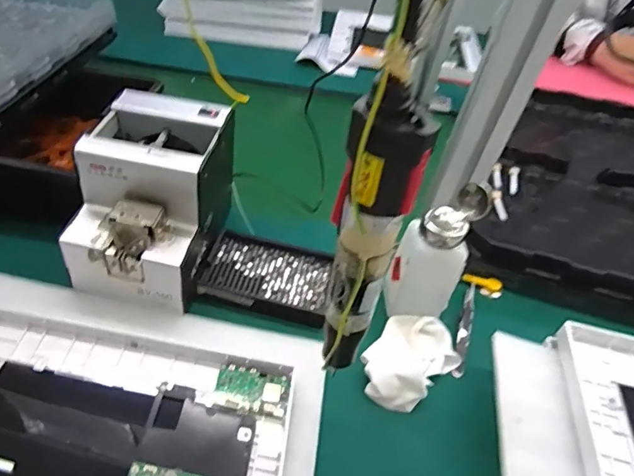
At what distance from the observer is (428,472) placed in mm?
422

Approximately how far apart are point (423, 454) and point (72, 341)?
34.0 centimetres

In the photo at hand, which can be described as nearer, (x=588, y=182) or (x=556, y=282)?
(x=556, y=282)

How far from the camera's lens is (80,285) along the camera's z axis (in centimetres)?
48.4

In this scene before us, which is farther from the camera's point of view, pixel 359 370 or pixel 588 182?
pixel 588 182

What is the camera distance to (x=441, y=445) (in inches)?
17.46

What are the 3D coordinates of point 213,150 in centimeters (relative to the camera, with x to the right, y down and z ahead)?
(-10.1, -8.4, 46.6)

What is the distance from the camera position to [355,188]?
0.274m

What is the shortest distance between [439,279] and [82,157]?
1.197 feet

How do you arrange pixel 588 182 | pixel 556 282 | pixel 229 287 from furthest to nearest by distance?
pixel 588 182
pixel 556 282
pixel 229 287

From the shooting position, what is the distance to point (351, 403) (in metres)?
0.455

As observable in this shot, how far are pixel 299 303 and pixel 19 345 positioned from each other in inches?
11.06

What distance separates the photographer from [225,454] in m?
0.378

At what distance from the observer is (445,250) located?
1.548ft

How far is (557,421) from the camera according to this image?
1.400 ft

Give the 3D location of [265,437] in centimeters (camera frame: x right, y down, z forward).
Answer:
(-4.4, 16.5, 39.5)

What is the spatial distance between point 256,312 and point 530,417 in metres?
0.259

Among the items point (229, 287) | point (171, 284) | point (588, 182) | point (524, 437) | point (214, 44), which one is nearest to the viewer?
point (524, 437)

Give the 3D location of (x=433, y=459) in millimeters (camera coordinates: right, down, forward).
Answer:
(98, 191, 433)

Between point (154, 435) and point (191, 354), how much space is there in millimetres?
83

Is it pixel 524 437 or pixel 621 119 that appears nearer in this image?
pixel 524 437

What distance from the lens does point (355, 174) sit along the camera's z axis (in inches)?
10.62

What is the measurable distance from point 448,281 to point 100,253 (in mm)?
337
